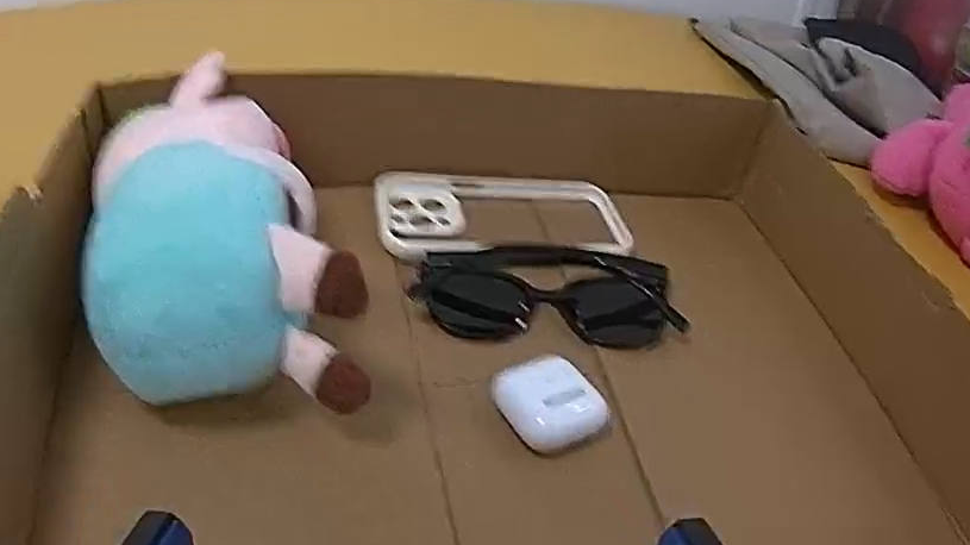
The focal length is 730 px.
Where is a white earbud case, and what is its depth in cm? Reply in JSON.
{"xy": [549, 403], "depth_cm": 30.6}
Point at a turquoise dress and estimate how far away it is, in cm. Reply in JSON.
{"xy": [196, 274], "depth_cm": 26.4}
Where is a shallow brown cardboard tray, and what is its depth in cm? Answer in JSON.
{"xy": [869, 261], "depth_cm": 35.2}
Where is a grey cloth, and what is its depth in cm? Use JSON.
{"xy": [812, 70], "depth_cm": 65.7}
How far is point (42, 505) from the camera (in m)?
0.262
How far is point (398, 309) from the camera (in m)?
0.374
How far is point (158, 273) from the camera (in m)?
0.260
